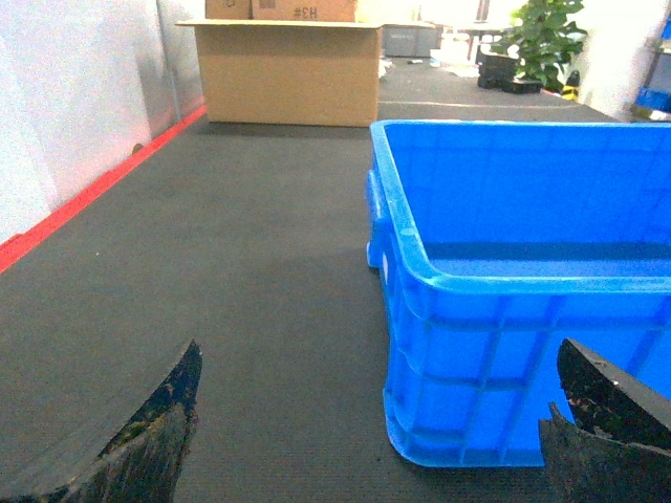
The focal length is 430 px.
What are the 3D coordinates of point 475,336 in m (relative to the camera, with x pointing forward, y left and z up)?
(0.236, -0.073, -0.042)

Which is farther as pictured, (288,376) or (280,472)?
(288,376)

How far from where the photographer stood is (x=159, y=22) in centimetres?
102.1

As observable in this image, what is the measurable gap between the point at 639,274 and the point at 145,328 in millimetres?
570

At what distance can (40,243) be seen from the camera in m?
0.580

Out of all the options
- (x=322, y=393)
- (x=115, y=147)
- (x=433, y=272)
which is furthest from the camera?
(x=115, y=147)

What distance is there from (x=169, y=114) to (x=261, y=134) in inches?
10.47

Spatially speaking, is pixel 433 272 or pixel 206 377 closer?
pixel 433 272

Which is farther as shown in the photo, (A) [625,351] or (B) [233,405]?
(B) [233,405]

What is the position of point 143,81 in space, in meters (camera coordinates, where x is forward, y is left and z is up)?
(0.962, 0.460, 0.413)

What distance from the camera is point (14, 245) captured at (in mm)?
586

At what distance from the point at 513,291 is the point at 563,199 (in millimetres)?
379

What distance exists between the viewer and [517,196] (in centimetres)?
52.5

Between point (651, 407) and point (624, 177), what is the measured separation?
543 millimetres

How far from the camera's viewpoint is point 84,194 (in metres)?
0.744

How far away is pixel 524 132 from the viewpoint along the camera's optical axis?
18.96 inches

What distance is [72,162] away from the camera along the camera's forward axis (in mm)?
739

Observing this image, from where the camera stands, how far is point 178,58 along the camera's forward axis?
114.0 cm

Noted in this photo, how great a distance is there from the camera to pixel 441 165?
1.647 ft

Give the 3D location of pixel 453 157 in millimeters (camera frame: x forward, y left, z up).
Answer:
(497, -127, 122)

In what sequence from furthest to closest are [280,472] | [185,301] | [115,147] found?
[115,147]
[185,301]
[280,472]

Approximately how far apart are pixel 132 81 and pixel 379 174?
31.85 inches

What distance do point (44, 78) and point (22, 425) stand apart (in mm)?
584
